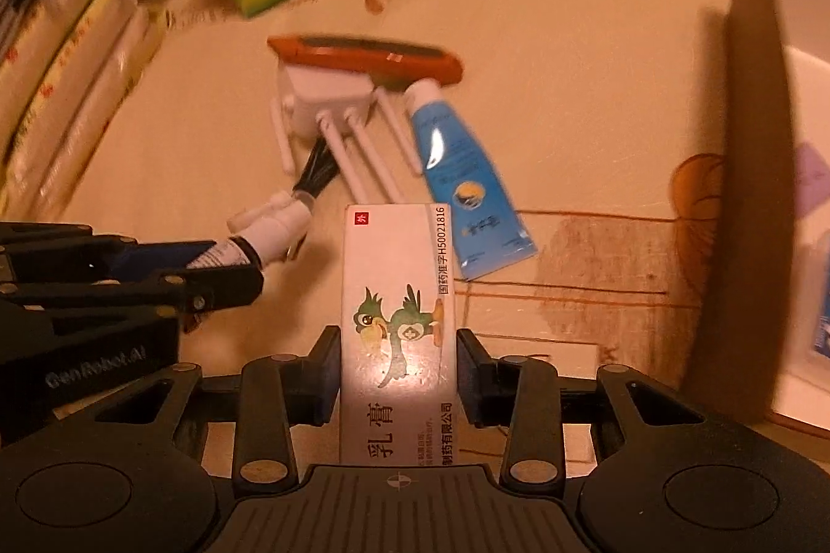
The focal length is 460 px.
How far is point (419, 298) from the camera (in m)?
0.144
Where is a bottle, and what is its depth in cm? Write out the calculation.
Pixel: (493, 240)
Opposite edges: (429, 186), (490, 162)
Apparent span = sqrt((490 - 429)^2 + (186 - 162)^2) = 66 px
True span: about 4.2 cm
Distance from the camera = focal length * true span / apparent span = 460 * 4.2 / 66 = 29.3 cm
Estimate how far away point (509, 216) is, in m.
0.269
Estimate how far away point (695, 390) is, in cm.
17.5
